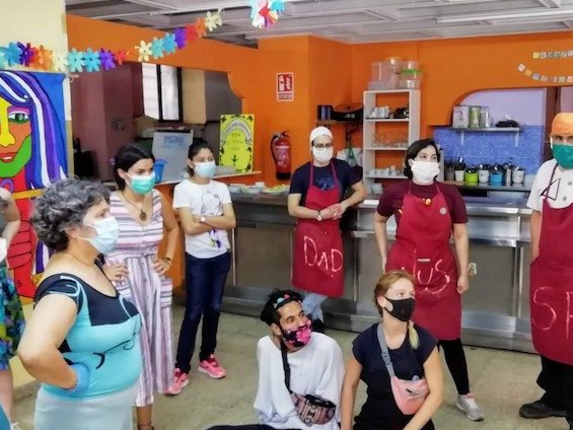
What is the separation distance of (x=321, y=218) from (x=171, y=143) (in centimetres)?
272

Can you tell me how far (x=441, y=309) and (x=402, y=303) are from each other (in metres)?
0.81

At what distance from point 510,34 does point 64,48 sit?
4915 mm

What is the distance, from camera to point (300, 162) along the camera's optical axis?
24.2 ft

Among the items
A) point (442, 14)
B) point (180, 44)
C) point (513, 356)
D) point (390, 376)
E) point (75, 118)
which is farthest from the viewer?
point (75, 118)

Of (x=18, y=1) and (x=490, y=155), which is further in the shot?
(x=490, y=155)

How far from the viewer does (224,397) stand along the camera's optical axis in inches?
149

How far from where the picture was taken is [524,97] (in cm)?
815

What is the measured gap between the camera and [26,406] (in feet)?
12.1

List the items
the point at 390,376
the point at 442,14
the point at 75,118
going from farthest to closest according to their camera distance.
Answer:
the point at 75,118
the point at 442,14
the point at 390,376

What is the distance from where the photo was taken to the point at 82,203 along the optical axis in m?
1.85

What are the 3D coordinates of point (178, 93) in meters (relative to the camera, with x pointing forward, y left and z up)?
(7.93, 1.26, 1.43)

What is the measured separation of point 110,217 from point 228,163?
16.9 ft

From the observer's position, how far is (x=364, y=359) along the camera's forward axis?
2.75m

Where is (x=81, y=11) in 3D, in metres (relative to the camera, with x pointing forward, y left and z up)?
(5.52, 1.66, 1.65)

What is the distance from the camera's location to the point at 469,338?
4.55 meters

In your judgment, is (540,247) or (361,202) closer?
(540,247)

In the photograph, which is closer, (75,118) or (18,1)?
(18,1)

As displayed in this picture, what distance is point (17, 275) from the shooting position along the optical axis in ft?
12.2

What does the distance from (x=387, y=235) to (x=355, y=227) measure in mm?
246

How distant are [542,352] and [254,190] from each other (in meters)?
3.12

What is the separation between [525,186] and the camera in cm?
735

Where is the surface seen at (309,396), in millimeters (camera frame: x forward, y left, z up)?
(2847, -103, -792)
